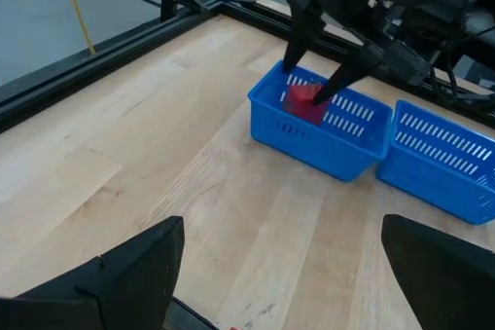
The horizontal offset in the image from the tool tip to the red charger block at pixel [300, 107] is 1.6 inches to the right.
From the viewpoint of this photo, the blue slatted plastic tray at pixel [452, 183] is 12.8 inches away.
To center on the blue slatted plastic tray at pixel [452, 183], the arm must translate right.
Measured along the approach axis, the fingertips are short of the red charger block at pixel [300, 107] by 10.5 inches.
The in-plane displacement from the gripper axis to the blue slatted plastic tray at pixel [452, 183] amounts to 7.7 inches to the right and 2.7 inches down.
